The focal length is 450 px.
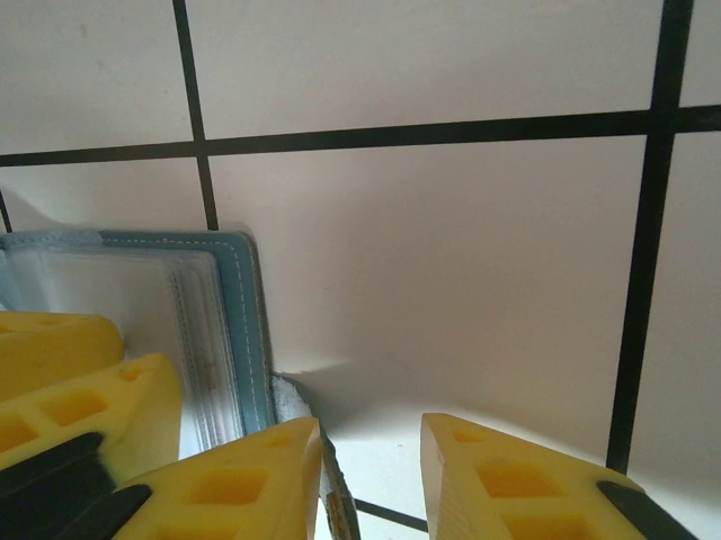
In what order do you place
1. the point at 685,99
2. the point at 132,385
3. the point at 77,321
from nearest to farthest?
the point at 685,99, the point at 132,385, the point at 77,321

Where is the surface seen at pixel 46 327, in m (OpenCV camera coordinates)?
(-0.080, 0.014, 0.112)

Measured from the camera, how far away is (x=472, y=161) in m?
0.086

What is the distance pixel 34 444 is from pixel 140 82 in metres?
0.090

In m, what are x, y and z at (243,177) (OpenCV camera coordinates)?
(-0.029, -0.024, 0.111)

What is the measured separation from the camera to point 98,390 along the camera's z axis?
9.2 cm

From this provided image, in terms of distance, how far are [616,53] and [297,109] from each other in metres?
0.062

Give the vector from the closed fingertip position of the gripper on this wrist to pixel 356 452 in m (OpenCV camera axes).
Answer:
(-0.003, 0.014, 0.028)

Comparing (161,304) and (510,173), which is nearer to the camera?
(510,173)

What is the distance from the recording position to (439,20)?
0.267ft

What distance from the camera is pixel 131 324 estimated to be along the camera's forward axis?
133 millimetres

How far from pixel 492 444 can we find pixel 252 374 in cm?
7.1

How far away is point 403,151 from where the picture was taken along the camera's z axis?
0.300ft

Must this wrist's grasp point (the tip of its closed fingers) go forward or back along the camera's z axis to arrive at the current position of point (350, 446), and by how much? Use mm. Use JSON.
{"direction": "forward", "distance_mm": 29}

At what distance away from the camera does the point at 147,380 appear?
0.321 ft

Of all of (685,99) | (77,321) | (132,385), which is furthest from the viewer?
(77,321)

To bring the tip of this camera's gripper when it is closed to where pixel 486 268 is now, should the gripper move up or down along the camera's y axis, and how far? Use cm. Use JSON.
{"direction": "up", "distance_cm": 3.6}

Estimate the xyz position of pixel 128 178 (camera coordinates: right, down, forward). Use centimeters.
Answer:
(-6.7, -2.8, 12.8)

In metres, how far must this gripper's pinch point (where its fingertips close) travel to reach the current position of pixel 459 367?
0.025

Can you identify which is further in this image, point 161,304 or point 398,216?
point 161,304

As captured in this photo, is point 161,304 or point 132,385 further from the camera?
point 161,304

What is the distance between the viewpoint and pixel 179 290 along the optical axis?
121mm

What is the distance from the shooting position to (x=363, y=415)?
0.382 ft

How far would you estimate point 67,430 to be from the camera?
79 millimetres

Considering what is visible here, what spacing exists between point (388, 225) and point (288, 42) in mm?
45

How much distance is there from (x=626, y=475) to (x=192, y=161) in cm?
12.5
